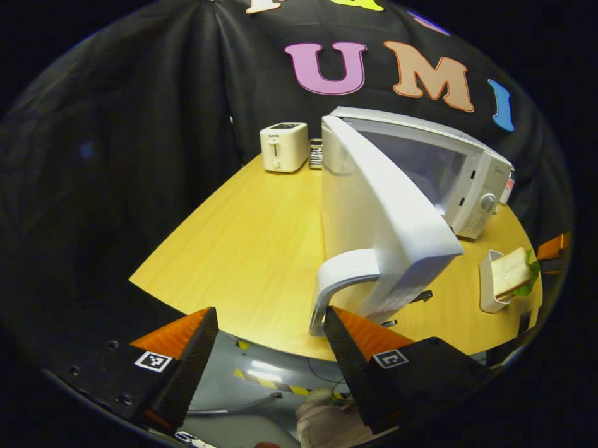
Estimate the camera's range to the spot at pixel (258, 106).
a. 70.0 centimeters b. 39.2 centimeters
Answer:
a.
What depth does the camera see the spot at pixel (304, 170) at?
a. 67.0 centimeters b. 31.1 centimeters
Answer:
a.
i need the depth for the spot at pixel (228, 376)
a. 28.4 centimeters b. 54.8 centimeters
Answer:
b.
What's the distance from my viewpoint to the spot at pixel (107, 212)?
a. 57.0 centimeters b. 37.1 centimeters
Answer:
b.
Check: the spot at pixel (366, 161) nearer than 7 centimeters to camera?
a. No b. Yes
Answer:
a.
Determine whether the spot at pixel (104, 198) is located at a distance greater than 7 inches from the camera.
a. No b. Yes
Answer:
b.
